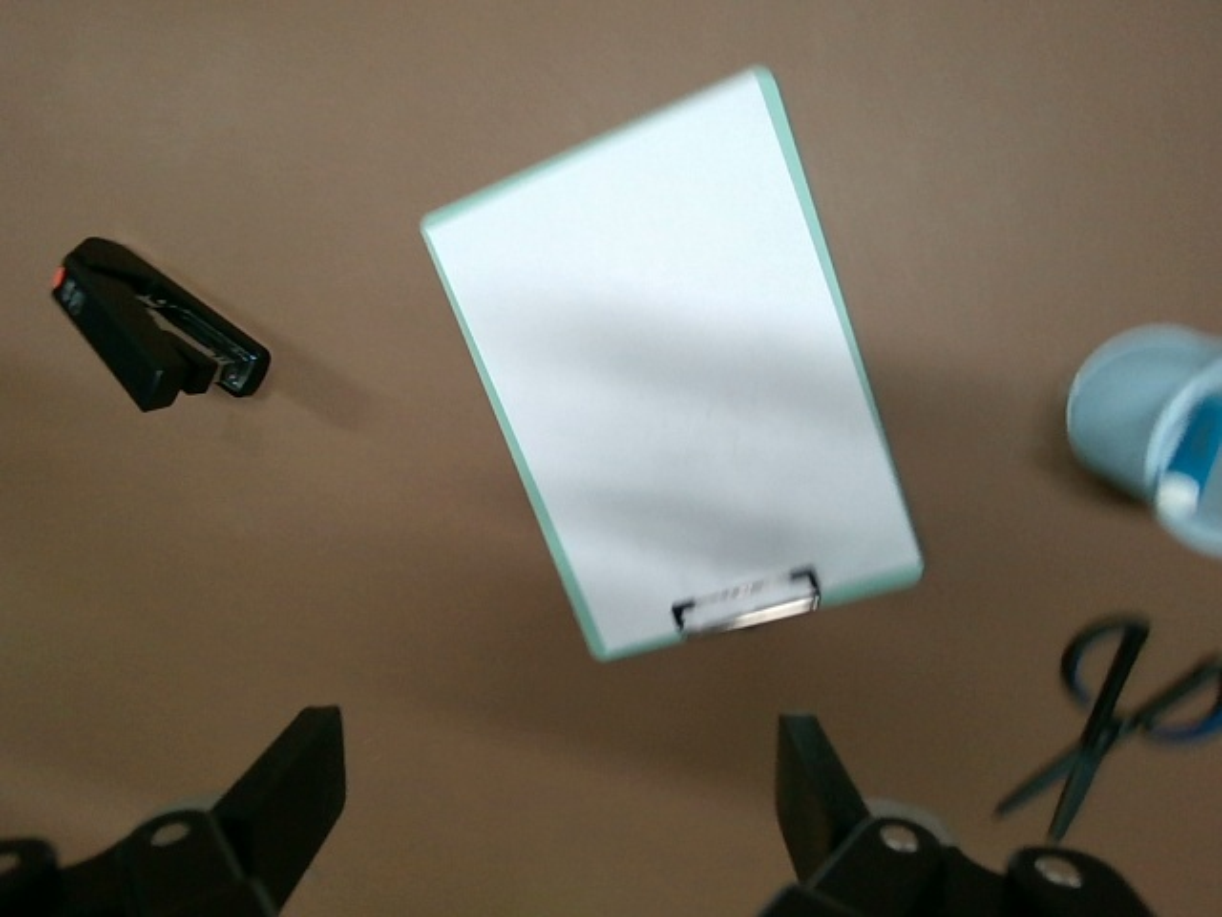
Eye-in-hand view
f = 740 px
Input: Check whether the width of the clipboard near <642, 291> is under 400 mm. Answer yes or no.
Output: Yes.
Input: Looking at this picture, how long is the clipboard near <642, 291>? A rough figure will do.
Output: Approximately 31 cm.
